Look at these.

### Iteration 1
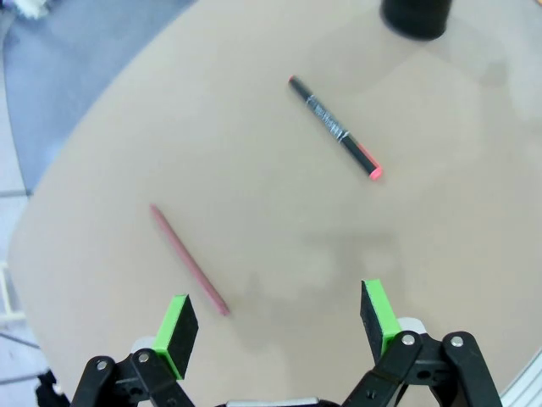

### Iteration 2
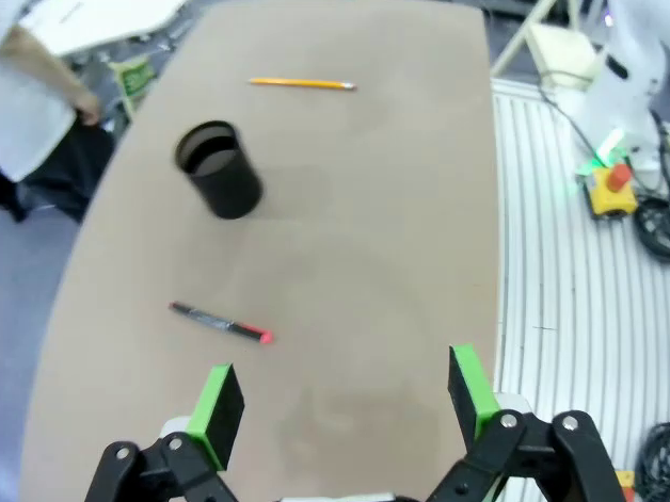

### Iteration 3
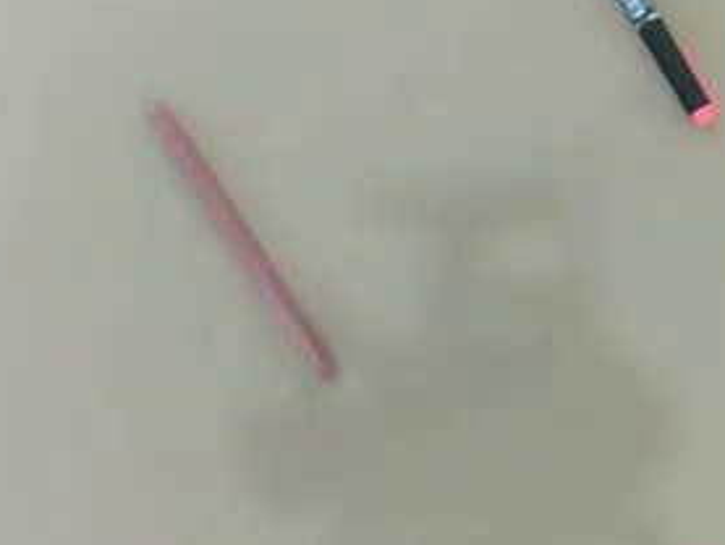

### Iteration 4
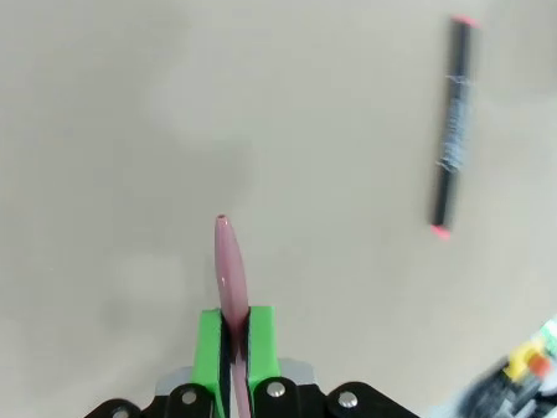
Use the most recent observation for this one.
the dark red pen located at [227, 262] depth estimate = 5.5 in
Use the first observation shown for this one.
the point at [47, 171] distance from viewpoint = 15.5 in
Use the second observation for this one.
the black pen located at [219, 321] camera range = 17.0 in
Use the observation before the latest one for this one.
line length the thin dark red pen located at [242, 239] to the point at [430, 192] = 3.2 in
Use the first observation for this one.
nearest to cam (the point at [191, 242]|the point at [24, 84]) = the point at [191, 242]
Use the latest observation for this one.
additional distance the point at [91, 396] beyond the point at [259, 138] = 1.2 in
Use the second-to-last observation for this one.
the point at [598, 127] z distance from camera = 15.2 in
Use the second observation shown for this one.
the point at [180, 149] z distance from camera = 16.9 in
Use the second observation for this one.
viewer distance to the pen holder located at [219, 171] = 16.1 in
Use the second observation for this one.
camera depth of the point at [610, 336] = 19.7 in
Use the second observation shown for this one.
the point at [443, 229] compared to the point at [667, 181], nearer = the point at [443, 229]
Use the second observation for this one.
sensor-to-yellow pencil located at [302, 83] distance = 22.8 in
